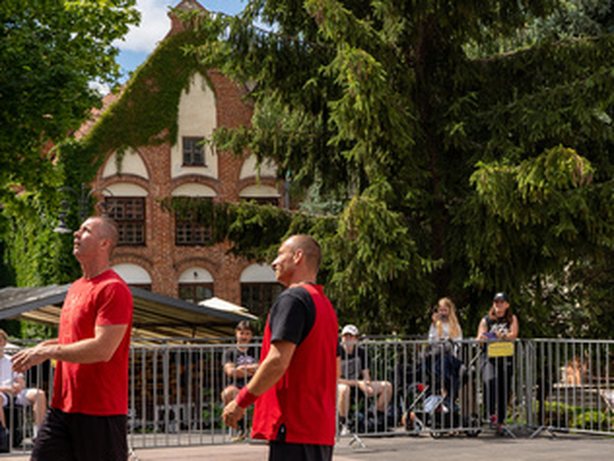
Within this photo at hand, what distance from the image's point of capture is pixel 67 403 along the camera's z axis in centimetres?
637

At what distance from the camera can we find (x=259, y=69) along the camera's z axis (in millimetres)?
22312

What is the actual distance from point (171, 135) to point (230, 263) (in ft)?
17.3

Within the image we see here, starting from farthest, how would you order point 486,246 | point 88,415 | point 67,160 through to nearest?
point 67,160 > point 486,246 > point 88,415

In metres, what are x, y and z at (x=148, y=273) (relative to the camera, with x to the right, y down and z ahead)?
(-5.92, 1.60, 48.87)

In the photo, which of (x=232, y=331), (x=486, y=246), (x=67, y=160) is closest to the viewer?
(x=486, y=246)

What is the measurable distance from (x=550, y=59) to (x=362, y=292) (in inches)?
199

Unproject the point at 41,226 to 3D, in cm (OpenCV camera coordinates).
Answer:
(-970, -14, 4785)

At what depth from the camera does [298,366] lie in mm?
5575

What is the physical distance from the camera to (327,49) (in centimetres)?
2235

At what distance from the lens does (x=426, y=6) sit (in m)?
21.0

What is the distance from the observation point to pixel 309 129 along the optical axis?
22.9 m

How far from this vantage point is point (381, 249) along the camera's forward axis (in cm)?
2040

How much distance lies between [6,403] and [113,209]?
110ft

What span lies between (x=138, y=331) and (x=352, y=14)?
10.4 metres

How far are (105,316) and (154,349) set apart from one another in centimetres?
1041

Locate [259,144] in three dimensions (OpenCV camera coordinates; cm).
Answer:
(-84, -150, 2307)

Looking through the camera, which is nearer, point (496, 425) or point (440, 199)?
point (496, 425)

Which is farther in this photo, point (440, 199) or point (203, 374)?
point (440, 199)

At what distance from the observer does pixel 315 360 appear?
5595 millimetres

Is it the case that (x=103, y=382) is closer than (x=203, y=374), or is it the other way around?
(x=103, y=382)

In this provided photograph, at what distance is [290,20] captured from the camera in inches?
885

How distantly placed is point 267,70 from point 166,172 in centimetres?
2708
